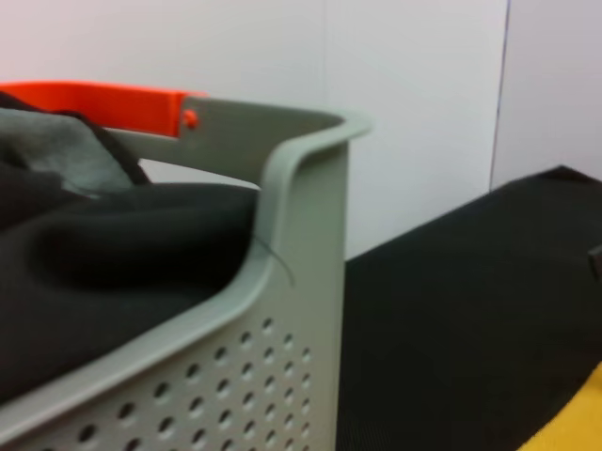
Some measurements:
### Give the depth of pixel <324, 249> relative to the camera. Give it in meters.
approximately 0.194m

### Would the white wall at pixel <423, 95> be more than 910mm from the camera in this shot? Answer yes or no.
no

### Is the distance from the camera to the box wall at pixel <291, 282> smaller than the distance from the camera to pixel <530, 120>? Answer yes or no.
yes

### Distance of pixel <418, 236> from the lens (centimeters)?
approximately 65.0cm

